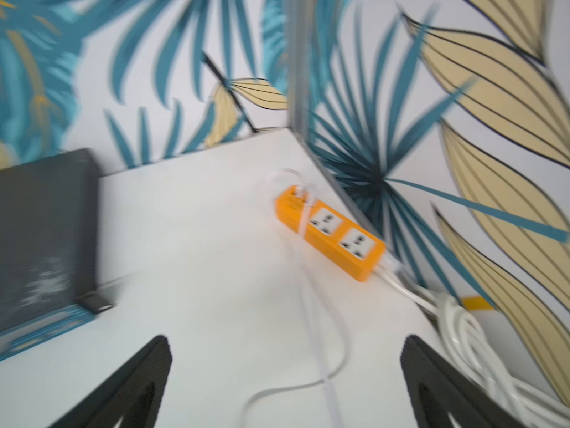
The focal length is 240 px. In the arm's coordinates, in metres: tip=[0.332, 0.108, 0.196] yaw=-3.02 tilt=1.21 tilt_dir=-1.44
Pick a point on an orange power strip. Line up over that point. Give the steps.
Orange power strip: at (355, 250)
Where the gripper would land: (290, 407)
Gap right in the picture ≈ 0.082 m
Gap up in the picture ≈ 0.141 m
Picture right, in the arm's axes = (cos(yaw), sin(yaw)) = (cos(-3.02), sin(-3.02)) = (-0.993, -0.121)
Picture up, in the arm's axes = (-sin(yaw), cos(yaw)) = (0.121, -0.993)
Move = gap right · picture right + gap up · picture up = 0.082 · (-0.993, -0.121) + 0.141 · (0.121, -0.993) = (-0.064, -0.150) m
Target = tip + move = (0.332, 0.108) + (-0.064, -0.150) = (0.268, -0.042) m
Length of the move = √((-0.064)² + (-0.150)²) = 0.163 m
Lined up already (within 0.02 m)? 0.163 ≥ 0.02, so no
